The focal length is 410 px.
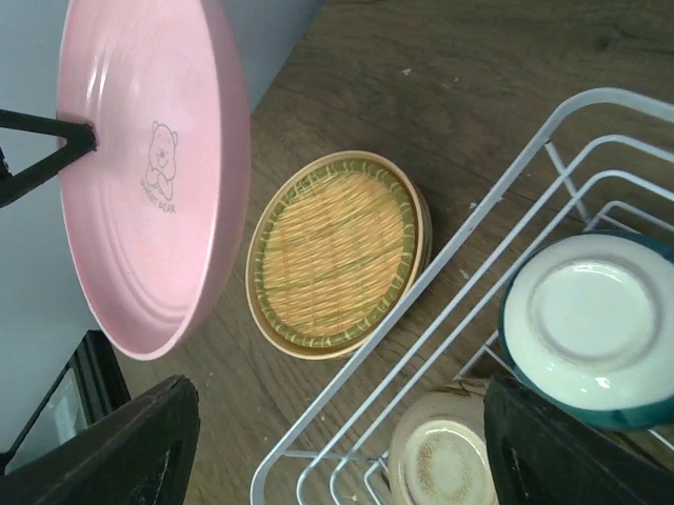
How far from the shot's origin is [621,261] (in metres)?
0.206

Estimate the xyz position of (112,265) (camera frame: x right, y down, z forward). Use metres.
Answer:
(-0.141, 0.008, 0.258)

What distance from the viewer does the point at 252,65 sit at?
24.45 inches

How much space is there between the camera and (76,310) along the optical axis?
2.170 feet

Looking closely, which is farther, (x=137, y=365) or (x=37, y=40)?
(x=137, y=365)

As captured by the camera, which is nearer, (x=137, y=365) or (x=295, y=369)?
(x=295, y=369)

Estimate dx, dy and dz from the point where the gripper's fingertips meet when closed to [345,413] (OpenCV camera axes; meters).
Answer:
(0.008, 0.108, 0.265)

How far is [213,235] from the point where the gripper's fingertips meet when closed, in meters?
0.073

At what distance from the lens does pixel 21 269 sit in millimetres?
581

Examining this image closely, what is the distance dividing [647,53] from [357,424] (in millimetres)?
367

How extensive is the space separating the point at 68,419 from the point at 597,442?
77.2 centimetres

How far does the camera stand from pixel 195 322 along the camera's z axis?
162 millimetres

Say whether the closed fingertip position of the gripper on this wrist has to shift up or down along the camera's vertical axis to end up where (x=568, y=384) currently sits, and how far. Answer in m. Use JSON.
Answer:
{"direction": "down", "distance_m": 0.033}

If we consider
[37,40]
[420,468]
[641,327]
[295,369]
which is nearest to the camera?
[641,327]

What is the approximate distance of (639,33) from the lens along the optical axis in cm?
30.9

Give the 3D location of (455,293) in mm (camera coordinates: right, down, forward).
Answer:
(98, 33, 335)

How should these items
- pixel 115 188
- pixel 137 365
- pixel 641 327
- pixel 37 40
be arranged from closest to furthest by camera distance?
pixel 641 327 < pixel 115 188 < pixel 37 40 < pixel 137 365

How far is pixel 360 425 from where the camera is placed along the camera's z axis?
348 millimetres

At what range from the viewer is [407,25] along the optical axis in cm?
45.7

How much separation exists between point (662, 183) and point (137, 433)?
0.334 m

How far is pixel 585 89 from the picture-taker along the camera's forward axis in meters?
0.321

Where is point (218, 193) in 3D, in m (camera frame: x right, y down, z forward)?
(-0.038, -0.020, 0.135)

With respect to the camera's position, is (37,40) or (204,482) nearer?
(204,482)

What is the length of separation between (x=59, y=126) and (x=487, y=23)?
14.84 inches

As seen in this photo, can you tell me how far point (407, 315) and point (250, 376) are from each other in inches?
7.58

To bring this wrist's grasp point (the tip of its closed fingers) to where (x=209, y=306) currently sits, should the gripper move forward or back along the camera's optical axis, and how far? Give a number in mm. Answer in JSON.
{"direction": "forward", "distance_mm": 65}

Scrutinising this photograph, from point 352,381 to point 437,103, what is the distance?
27.6cm
